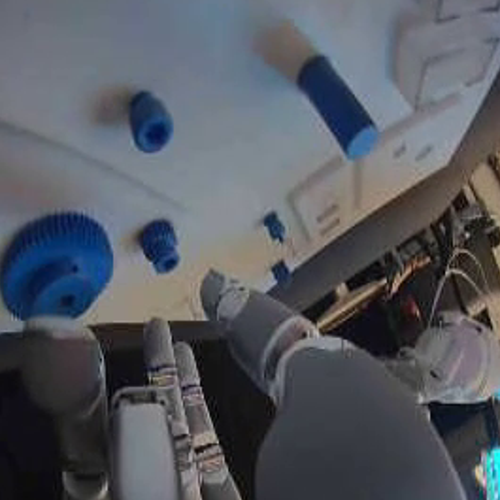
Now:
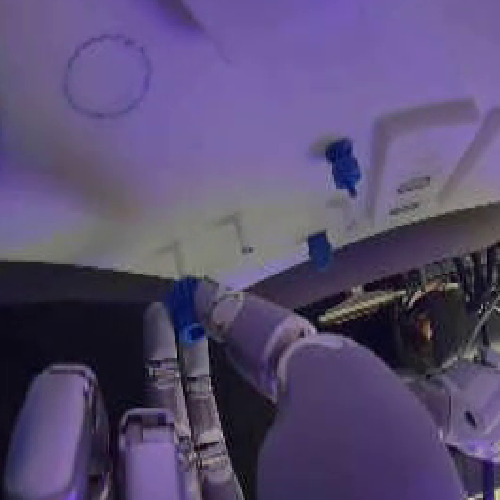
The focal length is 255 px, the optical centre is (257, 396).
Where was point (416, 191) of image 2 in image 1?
[331, 215]
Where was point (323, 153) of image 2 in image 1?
[261, 223]
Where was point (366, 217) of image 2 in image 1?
[307, 244]
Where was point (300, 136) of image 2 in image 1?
[246, 221]
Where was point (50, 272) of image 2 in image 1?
[111, 330]
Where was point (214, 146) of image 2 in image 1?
[202, 243]
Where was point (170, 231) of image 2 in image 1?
[182, 291]
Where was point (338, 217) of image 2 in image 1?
[287, 250]
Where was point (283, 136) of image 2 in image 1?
[236, 225]
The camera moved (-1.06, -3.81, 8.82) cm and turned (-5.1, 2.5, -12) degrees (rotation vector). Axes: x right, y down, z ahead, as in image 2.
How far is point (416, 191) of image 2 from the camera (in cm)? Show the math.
In image 1: (331, 215)
Lens distortion: too large to triangulate
Depth: about 14.0 cm
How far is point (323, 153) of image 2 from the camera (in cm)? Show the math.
In image 1: (261, 223)
Lens distortion: too large to triangulate
Depth: about 10.3 cm
